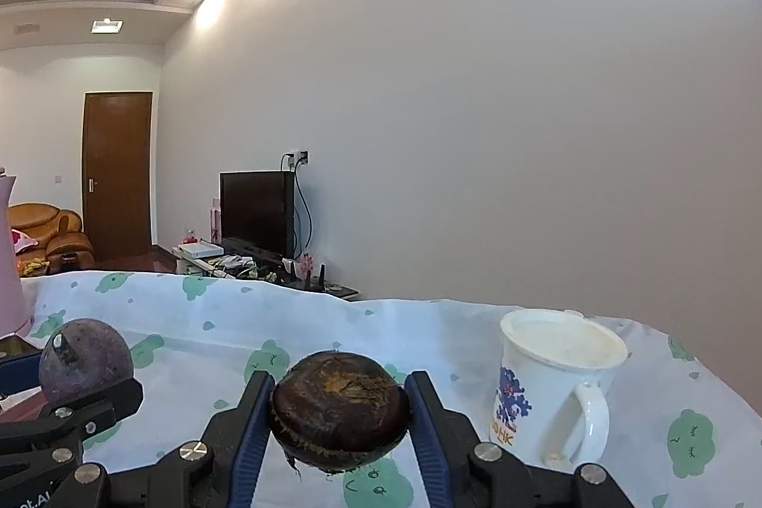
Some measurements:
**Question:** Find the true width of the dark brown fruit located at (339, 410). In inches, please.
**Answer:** 1.6 inches

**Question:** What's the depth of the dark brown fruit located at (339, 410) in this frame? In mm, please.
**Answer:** 100 millimeters or so.

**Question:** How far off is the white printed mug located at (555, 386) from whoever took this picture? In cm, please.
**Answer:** 19.0 centimeters from the camera.

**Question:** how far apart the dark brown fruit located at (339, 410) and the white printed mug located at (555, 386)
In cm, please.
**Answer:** The distance is about 16.1 centimeters.

